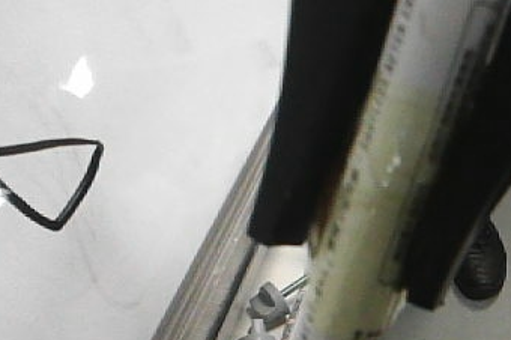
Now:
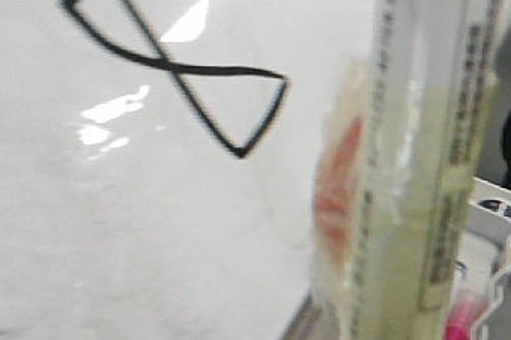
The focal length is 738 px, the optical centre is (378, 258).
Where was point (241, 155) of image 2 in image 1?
[56, 228]
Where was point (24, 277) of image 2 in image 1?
out of view
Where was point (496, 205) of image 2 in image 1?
hidden
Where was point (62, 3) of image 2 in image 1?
out of view
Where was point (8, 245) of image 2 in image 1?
out of view
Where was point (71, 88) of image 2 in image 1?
out of view
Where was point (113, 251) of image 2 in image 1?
out of view
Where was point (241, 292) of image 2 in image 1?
out of view
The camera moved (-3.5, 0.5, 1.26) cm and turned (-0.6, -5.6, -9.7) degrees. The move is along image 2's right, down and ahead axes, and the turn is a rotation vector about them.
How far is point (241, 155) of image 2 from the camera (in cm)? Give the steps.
In image 1: (56, 228)
Lens distortion: small
Corrected for the turn = (56, 228) rotated by (0.6, 5.6, 9.7) degrees = (148, 176)
Disparity in x = 148 − 241 = -93 px
Pixels from centre = 148 − 378 = -230 px
Depth = (focal length × move right − pixels from centre × move ahead) ÷ disparity = (738 × (-3.5) − (-230) × 1.26) ÷ (-93) = (-2583 − (-289.8)) ÷ (-93) = -2293.2 ÷ (-93) = 24.7 cm
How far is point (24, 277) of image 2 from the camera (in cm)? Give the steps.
In image 1: out of view, so can't triangulate
Estimated depth ≈ 18.4 cm
